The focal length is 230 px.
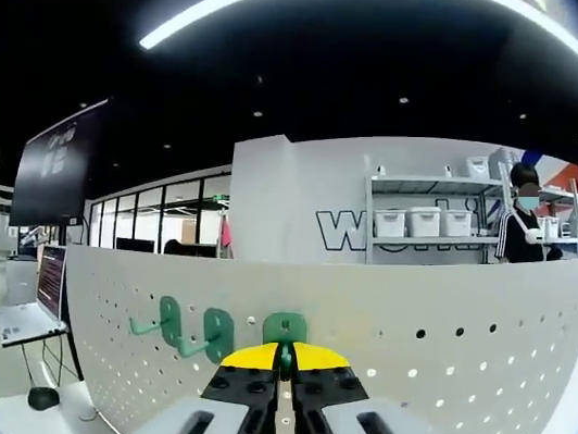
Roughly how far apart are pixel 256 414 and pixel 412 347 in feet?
0.318

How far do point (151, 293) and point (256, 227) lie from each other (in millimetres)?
2582

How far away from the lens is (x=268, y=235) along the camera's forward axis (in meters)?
2.679

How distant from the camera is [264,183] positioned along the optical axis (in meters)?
2.807

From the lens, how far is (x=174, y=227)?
12.802 feet

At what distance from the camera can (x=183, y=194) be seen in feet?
12.867

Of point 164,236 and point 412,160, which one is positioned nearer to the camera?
point 412,160

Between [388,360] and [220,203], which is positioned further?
[220,203]

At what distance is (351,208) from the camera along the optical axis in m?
2.515

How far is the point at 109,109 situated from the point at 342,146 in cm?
315.1

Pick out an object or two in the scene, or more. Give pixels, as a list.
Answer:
- laptop (25, 318)

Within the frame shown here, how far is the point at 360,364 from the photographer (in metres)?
0.109

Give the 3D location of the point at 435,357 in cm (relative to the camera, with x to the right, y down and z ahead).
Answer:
(8.7, 7.9, 9.5)

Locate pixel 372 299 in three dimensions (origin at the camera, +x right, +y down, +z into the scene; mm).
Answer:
(46, 44, 114)

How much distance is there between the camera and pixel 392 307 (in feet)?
0.360

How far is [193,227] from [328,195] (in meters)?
2.422

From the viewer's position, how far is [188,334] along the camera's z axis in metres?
0.149

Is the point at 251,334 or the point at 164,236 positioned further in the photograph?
the point at 164,236
